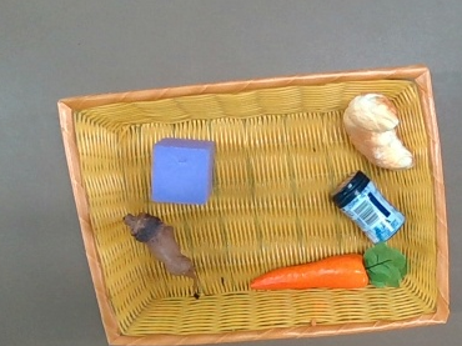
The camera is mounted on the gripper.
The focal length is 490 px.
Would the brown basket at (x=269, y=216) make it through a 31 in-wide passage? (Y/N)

Y

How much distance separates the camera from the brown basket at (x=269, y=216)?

It's 58.2 cm away.

